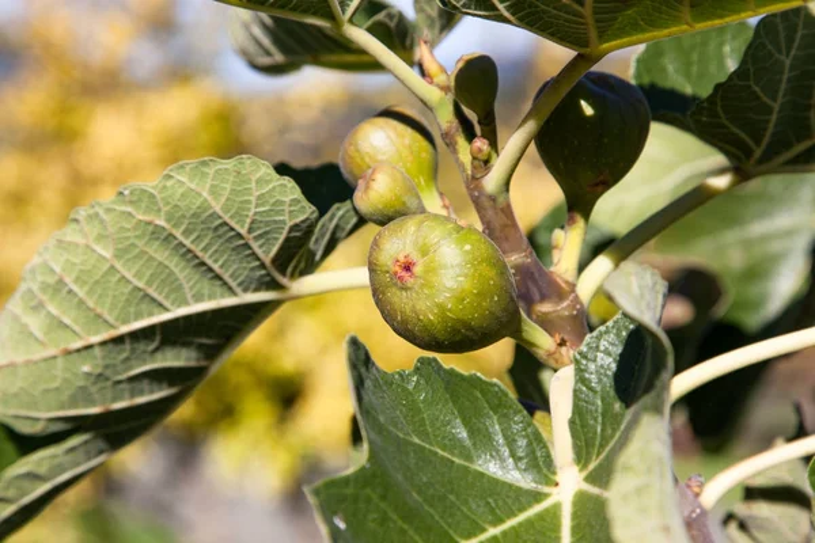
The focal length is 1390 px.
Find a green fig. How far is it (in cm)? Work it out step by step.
Position in the image: (448, 288)
Edge pixels: (374, 239), (567, 363)
Apparent span = √((567 - 374)² + (363 - 239)²) = 229 px
Physical span ≈ 5.6 cm
Distance from the camera = focal length × physical span / apparent span = 1390 × 5.6 / 229 = 34.0 cm
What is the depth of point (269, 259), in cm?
44.5
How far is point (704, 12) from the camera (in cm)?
33.6
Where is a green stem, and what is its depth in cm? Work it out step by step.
Position in the image: (651, 231)
Edge pixels: (577, 287), (732, 171)
Apparent span = √((732 - 577)² + (287 - 171)²) = 194 px
Physical span ≈ 5.6 cm
Distance from the camera = focal length × physical span / apparent span = 1390 × 5.6 / 194 = 40.1 cm
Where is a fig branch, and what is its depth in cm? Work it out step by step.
Position in the image: (489, 209)
Edge pixels: (351, 25), (579, 345)
Apparent span = √((579 - 351)² + (345 - 25)²) = 393 px
Physical span ≈ 10.6 cm
Distance from the camera = focal length × physical span / apparent span = 1390 × 10.6 / 393 = 37.5 cm
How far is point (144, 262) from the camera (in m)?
0.443
